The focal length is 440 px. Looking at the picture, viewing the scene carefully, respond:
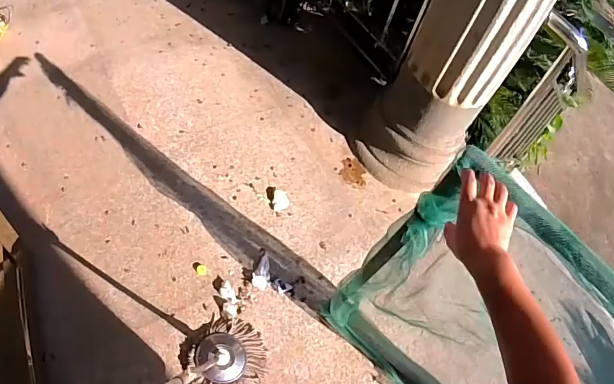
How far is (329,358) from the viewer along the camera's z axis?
130.8 cm

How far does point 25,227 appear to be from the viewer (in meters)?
1.216

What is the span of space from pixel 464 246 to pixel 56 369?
114.0 cm

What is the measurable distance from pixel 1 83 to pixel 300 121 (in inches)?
48.84

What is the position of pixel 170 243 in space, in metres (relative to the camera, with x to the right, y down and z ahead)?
(-0.429, 0.165, 1.345)

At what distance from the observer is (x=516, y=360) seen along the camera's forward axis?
1.276 feet

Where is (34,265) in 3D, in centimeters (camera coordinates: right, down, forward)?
(-82.4, 22.7, 115.3)

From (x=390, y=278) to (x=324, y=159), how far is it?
0.786 meters

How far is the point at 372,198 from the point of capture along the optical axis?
5.342 ft

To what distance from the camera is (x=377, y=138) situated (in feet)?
5.457

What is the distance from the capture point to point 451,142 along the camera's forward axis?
1.587 meters

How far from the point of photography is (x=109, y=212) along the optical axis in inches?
53.19

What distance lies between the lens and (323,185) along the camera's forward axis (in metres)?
1.616

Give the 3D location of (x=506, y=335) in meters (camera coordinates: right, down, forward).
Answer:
(0.210, 0.147, 0.411)

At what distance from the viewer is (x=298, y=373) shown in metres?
1.251
